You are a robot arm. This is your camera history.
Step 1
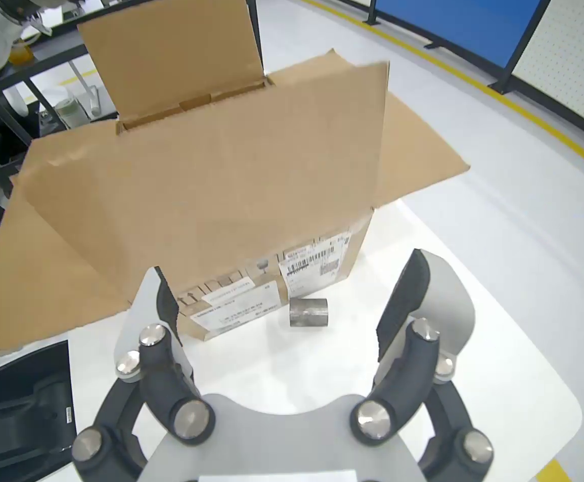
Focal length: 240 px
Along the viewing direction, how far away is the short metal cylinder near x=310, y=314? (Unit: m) Roughly 0.307 metres from the viewpoint.
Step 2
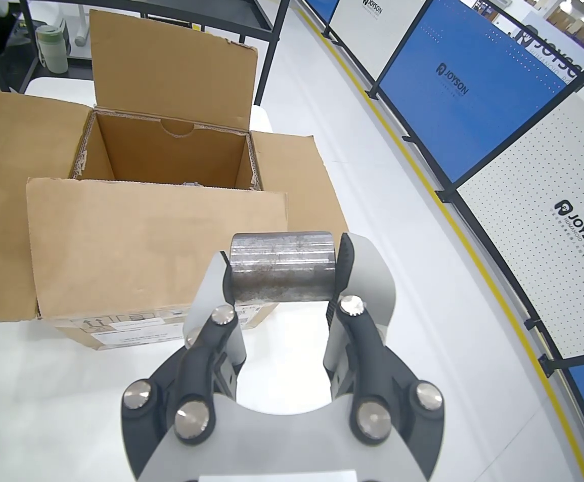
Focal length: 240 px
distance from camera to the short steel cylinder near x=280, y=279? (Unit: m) Maybe 0.112 metres.
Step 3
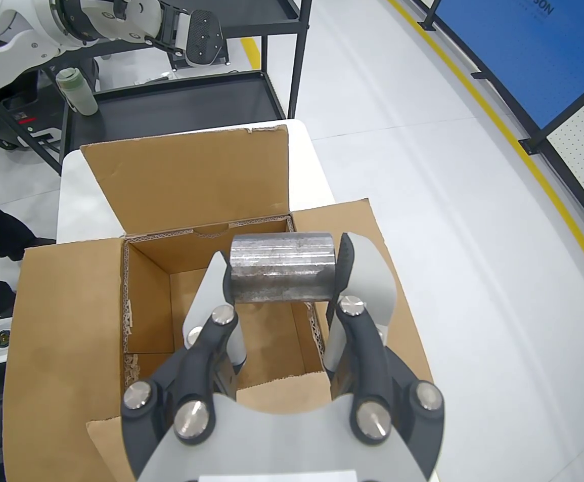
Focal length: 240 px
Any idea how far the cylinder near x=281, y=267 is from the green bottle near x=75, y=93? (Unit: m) ~1.105 metres
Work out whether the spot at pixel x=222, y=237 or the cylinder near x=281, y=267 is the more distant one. That would be the spot at pixel x=222, y=237.
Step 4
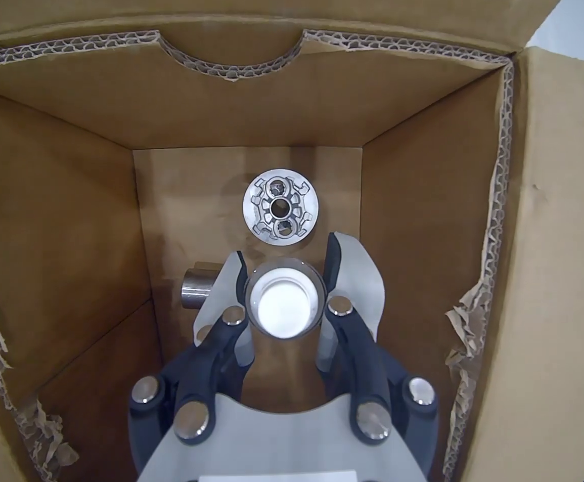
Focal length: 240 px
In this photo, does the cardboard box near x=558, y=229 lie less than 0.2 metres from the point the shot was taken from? yep
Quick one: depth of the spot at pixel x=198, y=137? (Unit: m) About 0.198 metres from the camera.
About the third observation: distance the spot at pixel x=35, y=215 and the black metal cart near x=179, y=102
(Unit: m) It comes to 0.892 metres.
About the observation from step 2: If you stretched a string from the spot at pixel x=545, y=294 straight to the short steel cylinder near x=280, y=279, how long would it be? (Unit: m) ~2.258 metres
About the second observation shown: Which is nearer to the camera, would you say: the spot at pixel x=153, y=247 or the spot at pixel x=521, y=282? The spot at pixel x=153, y=247, I think.
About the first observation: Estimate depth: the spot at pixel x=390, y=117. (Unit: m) About 0.289 metres.
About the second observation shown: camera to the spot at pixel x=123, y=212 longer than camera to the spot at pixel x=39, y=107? nope
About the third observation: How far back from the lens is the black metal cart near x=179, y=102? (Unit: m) The depth is 0.904 metres.
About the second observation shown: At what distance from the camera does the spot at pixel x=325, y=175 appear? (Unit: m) 0.405 metres from the camera.
